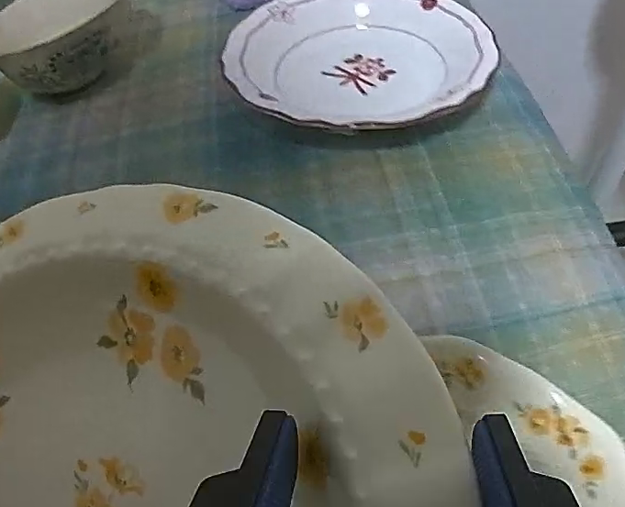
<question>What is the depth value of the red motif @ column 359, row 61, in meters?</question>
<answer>0.376 meters.</answer>
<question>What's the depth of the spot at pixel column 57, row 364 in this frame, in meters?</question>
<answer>0.159 meters.</answer>
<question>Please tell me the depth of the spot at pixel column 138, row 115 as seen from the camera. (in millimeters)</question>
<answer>376 millimeters.</answer>
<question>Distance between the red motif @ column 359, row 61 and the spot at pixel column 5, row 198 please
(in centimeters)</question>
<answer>26.0 centimeters.</answer>
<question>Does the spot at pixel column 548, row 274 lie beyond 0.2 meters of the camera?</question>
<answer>Yep.</answer>
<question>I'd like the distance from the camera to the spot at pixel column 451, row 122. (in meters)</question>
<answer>0.339 meters.</answer>
